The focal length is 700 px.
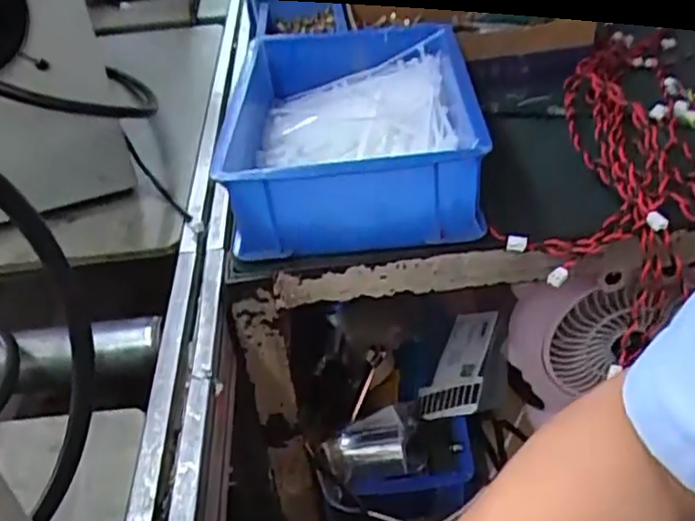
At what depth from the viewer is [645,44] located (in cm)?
86.0

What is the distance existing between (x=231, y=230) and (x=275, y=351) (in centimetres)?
11.0

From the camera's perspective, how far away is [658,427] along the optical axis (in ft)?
1.020

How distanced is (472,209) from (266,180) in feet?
0.544

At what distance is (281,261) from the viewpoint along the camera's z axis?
0.544m

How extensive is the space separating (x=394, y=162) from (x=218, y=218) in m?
0.205

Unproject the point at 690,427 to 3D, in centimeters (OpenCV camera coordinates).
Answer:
(14.5, 7.0, 29.3)

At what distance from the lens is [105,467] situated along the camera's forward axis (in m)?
0.429

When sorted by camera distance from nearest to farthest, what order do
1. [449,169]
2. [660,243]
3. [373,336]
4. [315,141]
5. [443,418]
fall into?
[449,169], [660,243], [315,141], [443,418], [373,336]

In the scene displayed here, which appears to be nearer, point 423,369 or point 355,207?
point 355,207

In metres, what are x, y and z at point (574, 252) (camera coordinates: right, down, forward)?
(0.175, -0.006, 0.537)

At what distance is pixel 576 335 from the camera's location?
79.2cm

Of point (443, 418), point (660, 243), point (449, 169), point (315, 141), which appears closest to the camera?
point (449, 169)

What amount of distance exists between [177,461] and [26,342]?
20.0 cm

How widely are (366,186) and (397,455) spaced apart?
0.369 metres

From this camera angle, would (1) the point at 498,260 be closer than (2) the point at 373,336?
Yes

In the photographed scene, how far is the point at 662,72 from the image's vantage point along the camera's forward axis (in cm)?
80.4

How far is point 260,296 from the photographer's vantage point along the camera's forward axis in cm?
55.2

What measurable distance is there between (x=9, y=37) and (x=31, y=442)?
1.029ft

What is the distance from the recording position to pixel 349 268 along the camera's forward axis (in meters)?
0.554

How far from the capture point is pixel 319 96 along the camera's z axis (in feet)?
2.466

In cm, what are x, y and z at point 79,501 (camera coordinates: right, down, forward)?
(-15.9, 14.3, 41.2)

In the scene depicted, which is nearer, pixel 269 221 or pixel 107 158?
pixel 269 221
